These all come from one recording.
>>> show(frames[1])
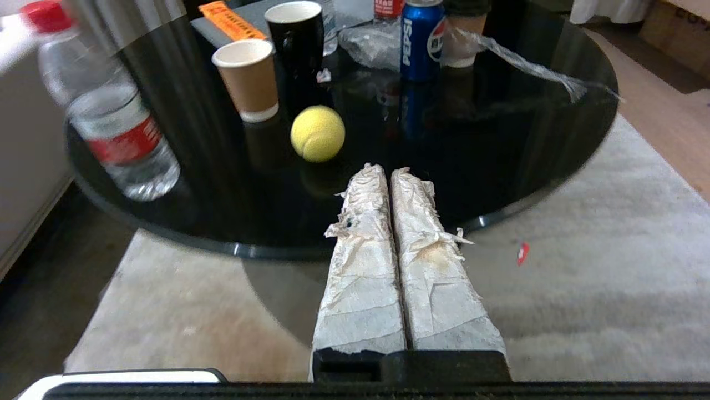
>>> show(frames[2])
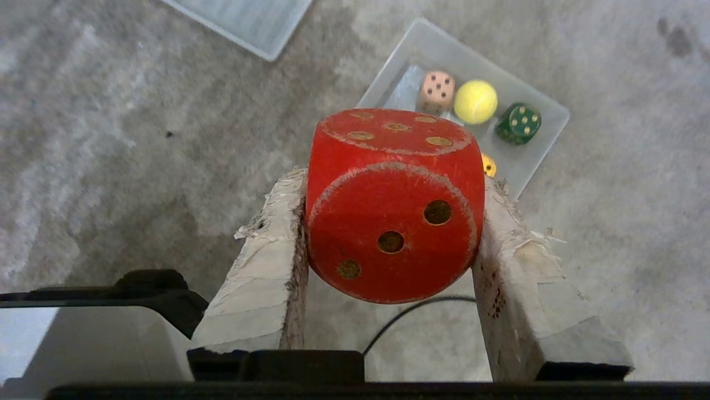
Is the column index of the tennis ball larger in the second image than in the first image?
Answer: Yes.
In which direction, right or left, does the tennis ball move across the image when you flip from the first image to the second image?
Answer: Right.
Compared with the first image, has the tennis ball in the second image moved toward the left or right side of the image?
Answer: Right.
